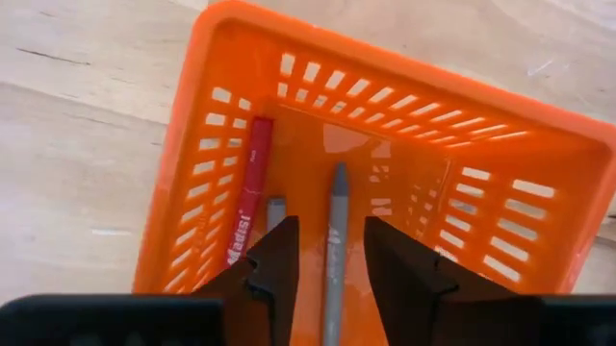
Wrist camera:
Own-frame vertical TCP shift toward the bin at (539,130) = up
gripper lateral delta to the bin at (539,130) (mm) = 54 to the right
